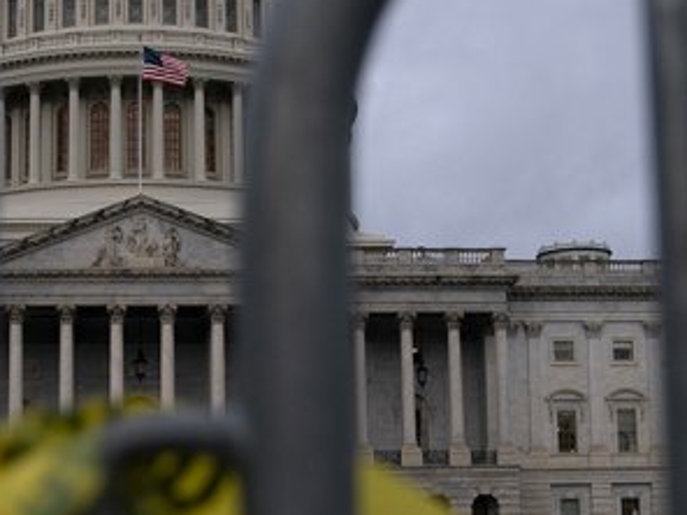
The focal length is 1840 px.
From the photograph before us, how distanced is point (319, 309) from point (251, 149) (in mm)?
270

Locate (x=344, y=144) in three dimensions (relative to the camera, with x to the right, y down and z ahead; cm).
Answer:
(0, -17, 276)

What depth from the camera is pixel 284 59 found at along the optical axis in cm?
278

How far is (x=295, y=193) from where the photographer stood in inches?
107

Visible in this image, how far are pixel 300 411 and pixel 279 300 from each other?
6.6 inches

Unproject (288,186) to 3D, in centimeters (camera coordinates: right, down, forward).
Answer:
(-8, -10, 272)

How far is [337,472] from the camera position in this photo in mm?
2691

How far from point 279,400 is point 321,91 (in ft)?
1.55

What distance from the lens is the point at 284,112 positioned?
2.75 m

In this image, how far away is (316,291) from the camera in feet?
8.87

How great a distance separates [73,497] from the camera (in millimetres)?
2558

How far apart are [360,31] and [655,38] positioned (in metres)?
0.51

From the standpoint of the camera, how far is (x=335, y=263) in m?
2.75

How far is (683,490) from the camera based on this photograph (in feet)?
9.65

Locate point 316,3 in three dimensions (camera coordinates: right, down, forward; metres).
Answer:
(-0.04, -0.39, 2.80)

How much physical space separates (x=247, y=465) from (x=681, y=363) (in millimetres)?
695

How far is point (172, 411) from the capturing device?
9.31 ft
